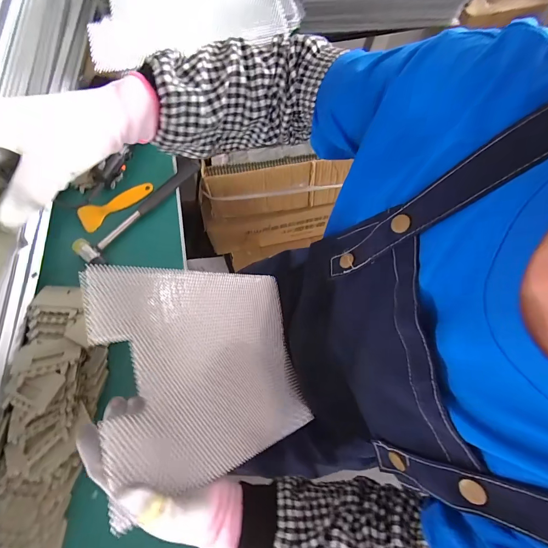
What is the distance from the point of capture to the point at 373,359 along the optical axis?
289 millimetres

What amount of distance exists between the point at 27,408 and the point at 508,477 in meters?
0.47

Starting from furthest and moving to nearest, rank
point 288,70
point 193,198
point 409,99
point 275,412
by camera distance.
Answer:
point 193,198 > point 275,412 > point 288,70 > point 409,99

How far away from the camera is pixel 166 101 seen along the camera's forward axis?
10.08 inches

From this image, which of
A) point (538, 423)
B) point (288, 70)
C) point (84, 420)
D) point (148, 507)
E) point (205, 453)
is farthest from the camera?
point (84, 420)

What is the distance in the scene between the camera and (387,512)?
0.34 metres

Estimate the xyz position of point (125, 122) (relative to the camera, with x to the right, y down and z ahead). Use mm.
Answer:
(-122, -126, 244)

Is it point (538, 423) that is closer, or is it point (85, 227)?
point (538, 423)

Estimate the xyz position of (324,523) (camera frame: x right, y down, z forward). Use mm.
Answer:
(51, 252, 327)

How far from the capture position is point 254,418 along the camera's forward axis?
0.43 metres

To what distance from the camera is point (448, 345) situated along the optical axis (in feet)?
0.73

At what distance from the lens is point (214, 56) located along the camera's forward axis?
0.29 metres

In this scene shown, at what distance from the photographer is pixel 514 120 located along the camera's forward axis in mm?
194

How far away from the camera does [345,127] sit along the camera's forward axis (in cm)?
29.7

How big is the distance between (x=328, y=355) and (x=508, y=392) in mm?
208

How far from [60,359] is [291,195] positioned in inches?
21.39

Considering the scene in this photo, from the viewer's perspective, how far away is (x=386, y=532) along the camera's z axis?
32.2cm

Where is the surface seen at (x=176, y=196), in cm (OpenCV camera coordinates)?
(-17.0, -13.6, 52.2)

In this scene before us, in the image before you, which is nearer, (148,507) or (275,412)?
(148,507)

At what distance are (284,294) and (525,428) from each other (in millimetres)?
408

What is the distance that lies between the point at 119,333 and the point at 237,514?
22.3cm

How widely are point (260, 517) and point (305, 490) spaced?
0.06 m

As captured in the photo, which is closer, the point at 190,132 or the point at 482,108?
the point at 482,108
